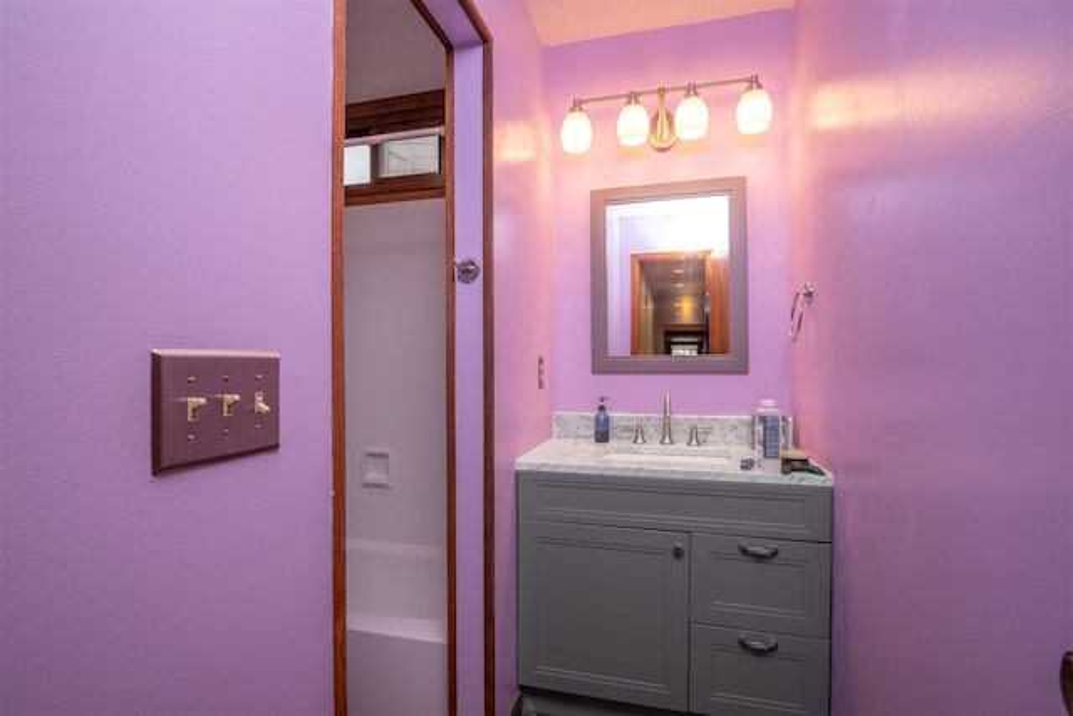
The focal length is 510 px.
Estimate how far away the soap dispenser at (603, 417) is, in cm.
211.5
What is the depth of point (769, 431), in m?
1.78
